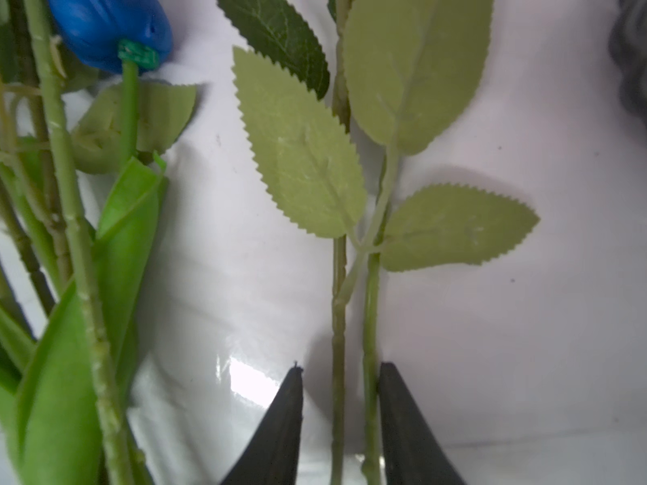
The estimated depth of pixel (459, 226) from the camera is 8 cm.
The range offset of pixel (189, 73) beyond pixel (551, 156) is 2 cm.
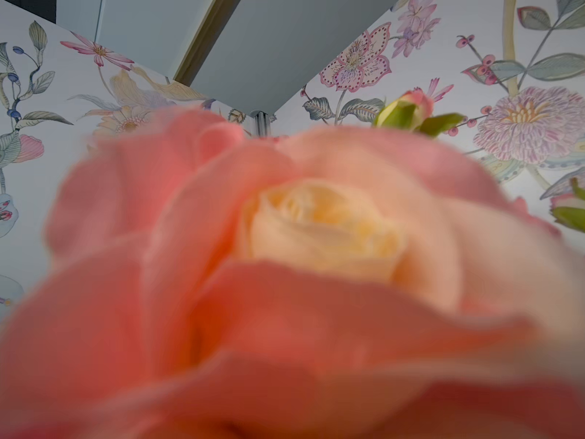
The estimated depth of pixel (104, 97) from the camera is 42 cm.
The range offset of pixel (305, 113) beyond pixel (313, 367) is 53 cm.
